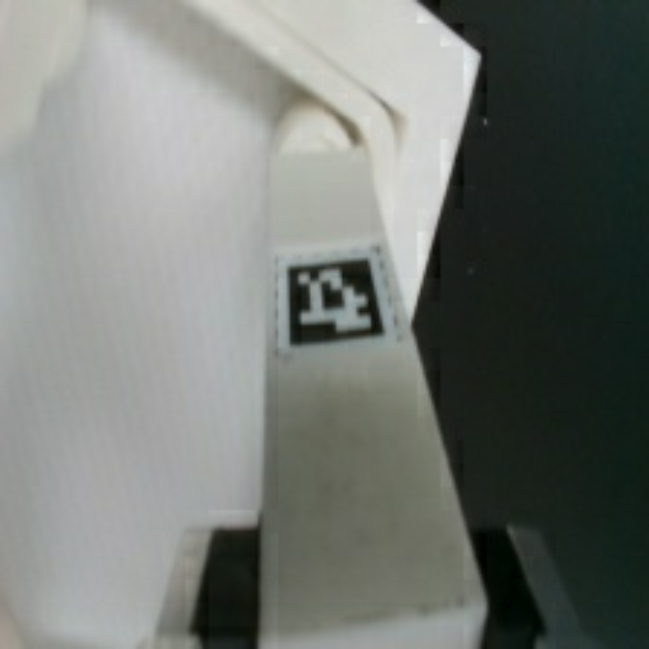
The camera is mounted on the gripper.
Input: I'd like the distance from the camera to the point at [250, 218]. (in centimeters) Number only.
Output: 18.8
Input: how far away is the point at [163, 520] from the point at [189, 70]
(in centimeters) Number only.
Output: 11.5
Input: How far would I have to move to get from the point at [250, 218] to the point at [618, 386] in a straight line (centimeters)? Number only.
Output: 19.5
